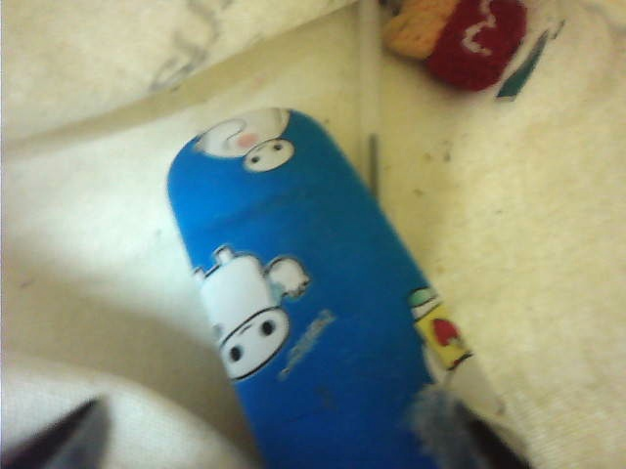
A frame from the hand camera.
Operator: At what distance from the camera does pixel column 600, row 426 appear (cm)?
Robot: Pixel column 600, row 426 sits about 15.1 cm away.
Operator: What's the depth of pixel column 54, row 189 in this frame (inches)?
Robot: Its depth is about 6.3 in.
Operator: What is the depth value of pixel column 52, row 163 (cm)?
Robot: Estimated at 16.2 cm.
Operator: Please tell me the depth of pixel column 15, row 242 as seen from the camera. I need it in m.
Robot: Close to 0.151 m.
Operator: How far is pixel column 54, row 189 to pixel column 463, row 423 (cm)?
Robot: About 15.1 cm.
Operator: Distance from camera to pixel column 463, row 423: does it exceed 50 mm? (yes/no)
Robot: yes
